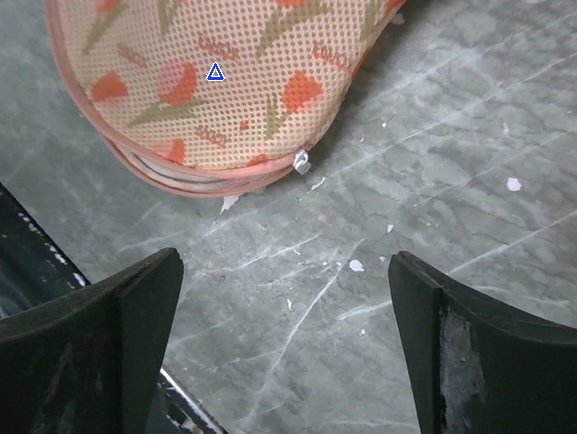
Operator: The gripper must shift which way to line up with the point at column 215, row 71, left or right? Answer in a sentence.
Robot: The answer is left.
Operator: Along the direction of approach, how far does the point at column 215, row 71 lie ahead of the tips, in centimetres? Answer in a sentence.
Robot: That'd be 10.4 cm.
